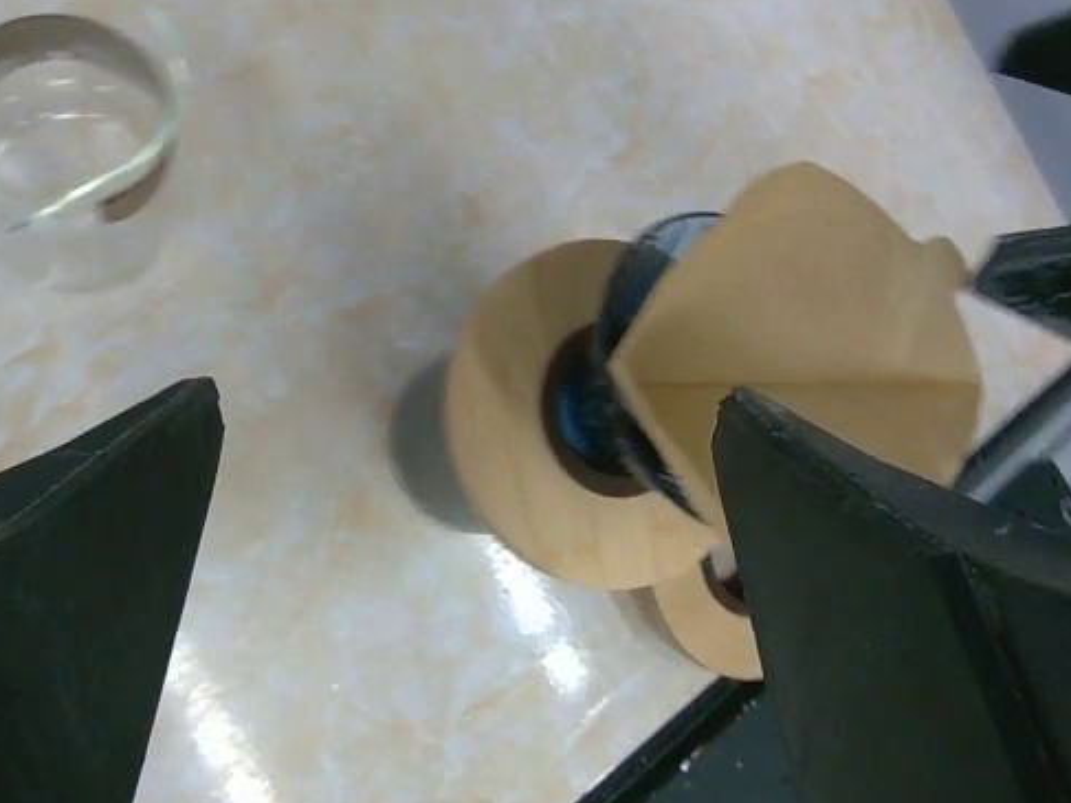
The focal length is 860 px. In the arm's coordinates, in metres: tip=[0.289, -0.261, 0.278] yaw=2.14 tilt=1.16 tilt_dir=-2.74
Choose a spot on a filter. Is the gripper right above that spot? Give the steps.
Filter: at (808, 320)
Where the gripper would land: (255, 482)
Error right in the image ≈ 0.116 m
Error up in the image ≈ 0.034 m
Image right, in the arm's axes = (cos(yaw), sin(yaw)) = (cos(2.14), sin(2.14)) = (-0.539, 0.842)
Image up, in the arm's axes = (-sin(yaw), cos(yaw)) = (-0.842, -0.539)
Move = error right × image right + error up × image up = 0.116 × (-0.539, 0.842) + 0.034 × (-0.842, -0.539) = (-0.091, 0.079) m
New position = tip + move = (0.289, -0.261) + (-0.091, 0.079) = (0.198, -0.182) m
Length of the move = √((-0.091)² + 0.079²) = 0.121 m
Lined up (within 0.02 m)? 0.121 ≥ 0.02, so no
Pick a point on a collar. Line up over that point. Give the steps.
Collar: at (515, 430)
Where the gripper would land: (255, 482)
Error right in the image ≈ 0.064 m
Error up in the image ≈ 0.011 m
Image right, in the arm's axes = (cos(yaw), sin(yaw)) = (cos(2.14), sin(2.14)) = (-0.539, 0.842)
Image up, in the arm's axes = (-sin(yaw), cos(yaw)) = (-0.842, -0.539)
Move = error right × image right + error up × image up = 0.064 × (-0.539, 0.842) + 0.011 × (-0.842, -0.539) = (-0.044, 0.048) m
New position = tip + move = (0.289, -0.261) + (-0.044, 0.048) = (0.245, -0.213) m
Length of the move = √((-0.044)² + 0.048²) = 0.065 m
Already lined up (within 0.02 m)? 0.065 ≥ 0.02, so no
